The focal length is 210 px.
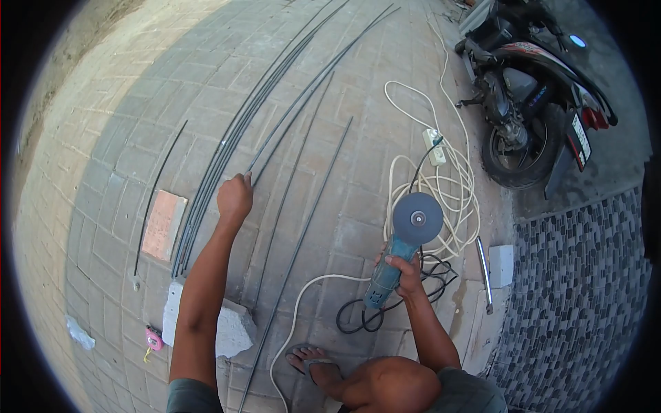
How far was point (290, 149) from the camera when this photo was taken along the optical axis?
25.69 inches

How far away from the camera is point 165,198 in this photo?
19.45 inches

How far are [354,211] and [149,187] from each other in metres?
0.688

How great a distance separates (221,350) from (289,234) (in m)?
0.388

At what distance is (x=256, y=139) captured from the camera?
0.626 metres

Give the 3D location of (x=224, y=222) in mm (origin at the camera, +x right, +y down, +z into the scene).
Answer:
(-226, 25, 387)

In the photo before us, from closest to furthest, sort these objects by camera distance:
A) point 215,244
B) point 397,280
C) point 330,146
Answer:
point 215,244 < point 397,280 < point 330,146

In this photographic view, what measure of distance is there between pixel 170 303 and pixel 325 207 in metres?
0.536

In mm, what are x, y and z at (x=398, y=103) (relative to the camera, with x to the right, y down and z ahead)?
(283, -487, 851)

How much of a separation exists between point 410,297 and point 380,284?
75 mm

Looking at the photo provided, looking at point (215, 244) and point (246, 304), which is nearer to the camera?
point (215, 244)

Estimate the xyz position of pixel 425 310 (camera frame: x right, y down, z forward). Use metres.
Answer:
(0.197, 0.220, 0.398)

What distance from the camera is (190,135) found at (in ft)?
1.844

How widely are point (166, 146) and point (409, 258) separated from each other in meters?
0.804

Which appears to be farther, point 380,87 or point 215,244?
point 380,87

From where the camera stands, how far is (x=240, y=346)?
16.34 inches

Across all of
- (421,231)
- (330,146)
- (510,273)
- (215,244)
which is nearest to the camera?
(215,244)

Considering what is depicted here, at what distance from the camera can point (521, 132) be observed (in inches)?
25.27

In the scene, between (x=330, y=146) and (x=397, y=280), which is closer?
(x=397, y=280)

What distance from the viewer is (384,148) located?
75.6cm

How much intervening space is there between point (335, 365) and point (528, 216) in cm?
126.8

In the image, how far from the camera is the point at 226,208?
420 millimetres

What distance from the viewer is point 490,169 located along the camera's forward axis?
2.865 feet
